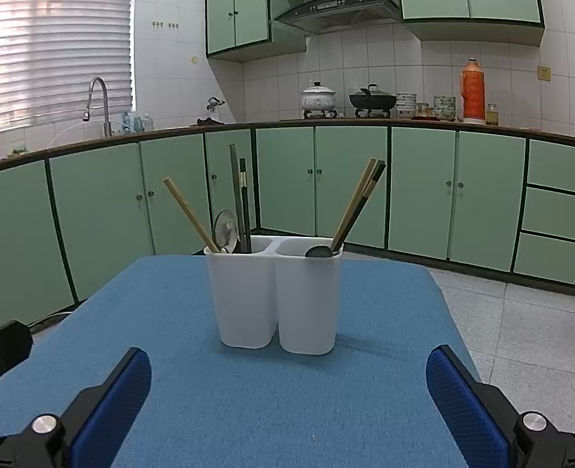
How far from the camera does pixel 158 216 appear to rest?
1759 millimetres

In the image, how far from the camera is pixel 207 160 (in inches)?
78.95

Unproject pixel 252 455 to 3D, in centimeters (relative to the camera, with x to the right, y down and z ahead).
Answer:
(-3.0, 18.6, 25.3)

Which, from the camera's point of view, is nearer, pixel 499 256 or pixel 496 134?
pixel 496 134

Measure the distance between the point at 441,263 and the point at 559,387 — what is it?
3.331 ft

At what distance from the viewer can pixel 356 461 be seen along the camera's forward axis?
241 millimetres

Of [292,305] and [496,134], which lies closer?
[292,305]

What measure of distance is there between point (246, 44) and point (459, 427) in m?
2.608

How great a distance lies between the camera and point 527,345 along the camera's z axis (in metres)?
1.087

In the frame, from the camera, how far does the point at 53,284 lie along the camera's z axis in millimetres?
1330

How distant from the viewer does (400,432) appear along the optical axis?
266 mm

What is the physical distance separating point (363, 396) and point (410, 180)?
162.8 cm

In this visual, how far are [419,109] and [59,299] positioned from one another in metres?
2.109

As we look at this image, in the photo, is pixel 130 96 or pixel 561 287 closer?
pixel 561 287

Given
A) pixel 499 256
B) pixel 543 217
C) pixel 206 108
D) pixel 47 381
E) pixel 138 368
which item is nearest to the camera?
pixel 138 368

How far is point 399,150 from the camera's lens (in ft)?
5.771

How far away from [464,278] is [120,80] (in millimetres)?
2387

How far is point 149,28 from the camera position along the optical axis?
79.62 inches

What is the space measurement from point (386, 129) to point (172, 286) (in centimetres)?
153.6

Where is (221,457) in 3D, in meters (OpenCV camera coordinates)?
(-0.056, 0.188, 0.249)

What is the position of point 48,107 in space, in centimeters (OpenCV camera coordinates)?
(-137.8, -75.3, 158.7)

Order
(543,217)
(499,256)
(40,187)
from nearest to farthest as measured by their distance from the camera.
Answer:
(40,187)
(543,217)
(499,256)

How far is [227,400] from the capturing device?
0.319 meters
